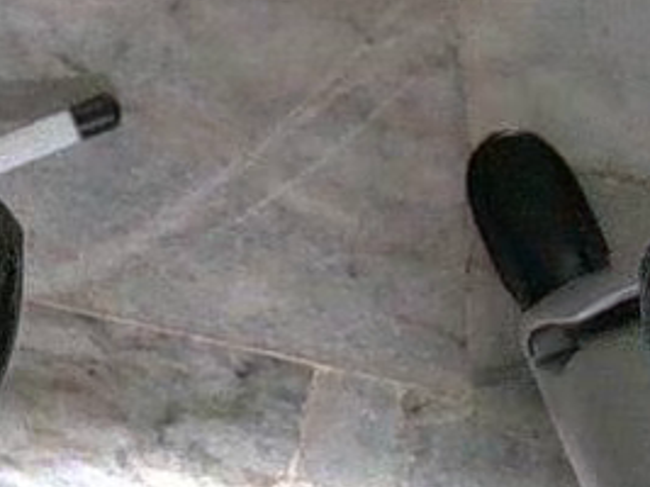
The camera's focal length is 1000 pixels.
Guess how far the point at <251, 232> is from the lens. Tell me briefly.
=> Maybe 683 millimetres.
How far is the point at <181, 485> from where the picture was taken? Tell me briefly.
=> Maybe 722 millimetres.
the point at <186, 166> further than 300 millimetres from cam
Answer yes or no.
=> Yes
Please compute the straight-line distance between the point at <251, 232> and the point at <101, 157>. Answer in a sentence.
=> They're about 120 millimetres apart.
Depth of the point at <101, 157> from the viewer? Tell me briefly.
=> Around 691 millimetres.
